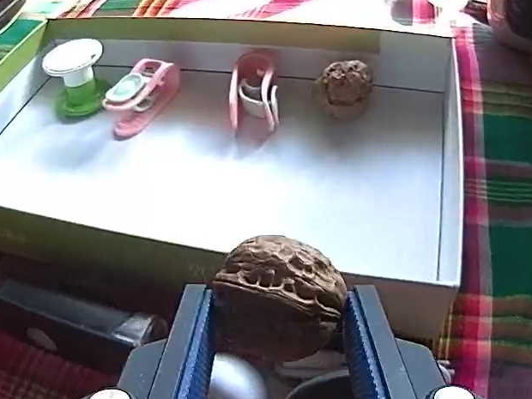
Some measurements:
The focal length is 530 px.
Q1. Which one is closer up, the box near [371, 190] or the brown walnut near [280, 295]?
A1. The brown walnut

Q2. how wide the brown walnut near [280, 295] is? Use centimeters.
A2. 2.8cm

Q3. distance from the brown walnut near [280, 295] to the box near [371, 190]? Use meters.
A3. 0.121m

